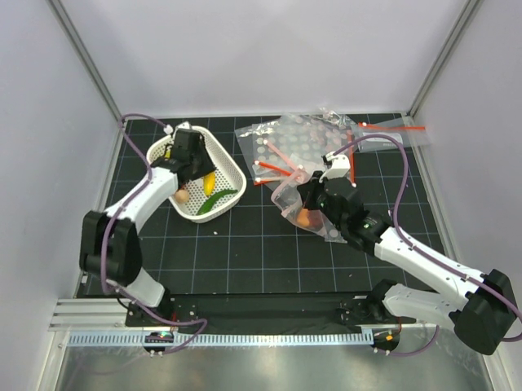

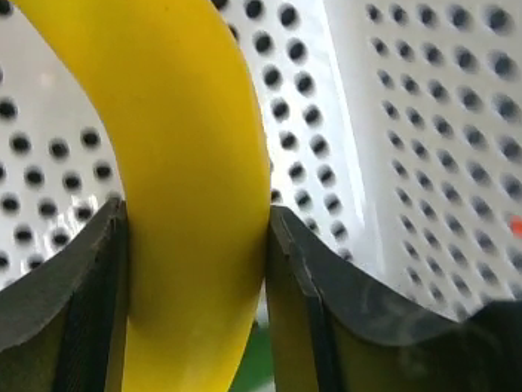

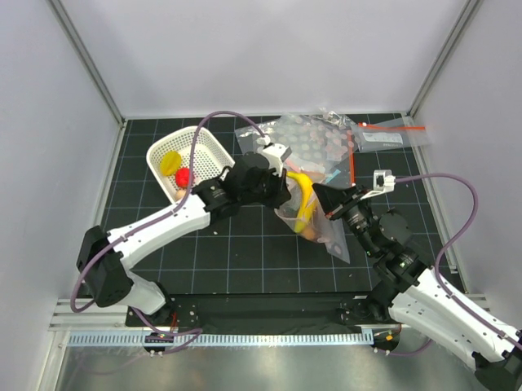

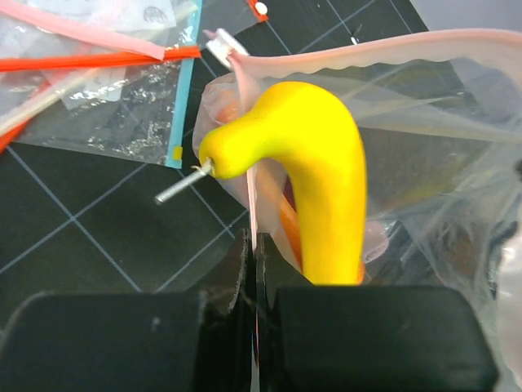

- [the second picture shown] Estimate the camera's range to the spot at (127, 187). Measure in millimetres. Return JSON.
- {"value_mm": 125}
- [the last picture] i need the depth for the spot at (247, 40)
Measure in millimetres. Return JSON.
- {"value_mm": 388}
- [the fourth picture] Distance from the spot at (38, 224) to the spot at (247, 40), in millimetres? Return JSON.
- {"value_mm": 302}
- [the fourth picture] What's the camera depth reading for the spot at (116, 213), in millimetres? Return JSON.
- {"value_mm": 319}
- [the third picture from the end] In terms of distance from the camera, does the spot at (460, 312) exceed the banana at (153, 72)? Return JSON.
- {"value": true}
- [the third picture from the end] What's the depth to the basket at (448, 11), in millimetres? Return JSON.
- {"value_mm": 153}
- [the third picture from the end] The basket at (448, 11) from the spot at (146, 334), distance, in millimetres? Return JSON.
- {"value_mm": 112}
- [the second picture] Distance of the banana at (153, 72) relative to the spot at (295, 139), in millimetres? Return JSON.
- {"value_mm": 100}
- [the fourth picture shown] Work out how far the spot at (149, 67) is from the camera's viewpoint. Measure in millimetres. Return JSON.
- {"value_mm": 338}
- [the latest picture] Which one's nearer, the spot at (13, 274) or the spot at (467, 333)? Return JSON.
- {"value": "spot at (467, 333)"}
